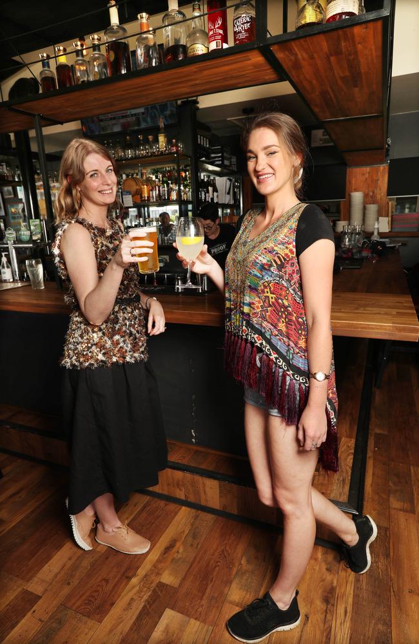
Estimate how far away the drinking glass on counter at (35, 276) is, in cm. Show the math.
Edges: (33, 259), (39, 289)
Physical size ≈ 19.6 cm
Size in the image = √((39 − 33)² + (289 − 259)²) = 31 px
Focal length ≈ 400 px
Distance = focal length × physical size / size in the image = 400 × 19.6 / 31 = 252.9 cm
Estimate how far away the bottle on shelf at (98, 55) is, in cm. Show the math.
Edges: (96, 34), (99, 79)
Physical size ≈ 25.7 cm
Size in the image = √((99 − 96)² + (79 − 34)²) = 45 px
Distance = focal length × physical size / size in the image = 400 × 25.7 / 45 = 228.4 cm
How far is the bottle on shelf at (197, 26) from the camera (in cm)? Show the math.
Edges: (194, 2), (198, 55)
Physical size ≈ 25.4 cm
Size in the image = √((198 − 194)² + (55 − 2)²) = 53 px
Distance = focal length × physical size / size in the image = 400 × 25.4 / 53 = 191.7 cm
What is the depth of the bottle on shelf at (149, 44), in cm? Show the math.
Edges: (143, 12), (148, 68)
Physical size ≈ 27.5 cm
Size in the image = √((148 − 143)² + (68 − 12)²) = 56 px
Distance = focal length × physical size / size in the image = 400 × 27.5 / 56 = 196.4 cm
